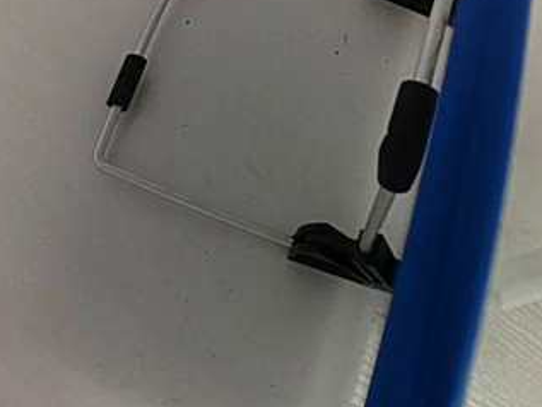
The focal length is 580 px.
Give the depth of point column 21, row 151 relative to the camera.
26.0 cm.
Depth of point column 187, row 137 from the viewer?
27.2 cm.
What is the Euclidean distance between point column 368, row 163 and point column 284, row 141?
4.2 cm.
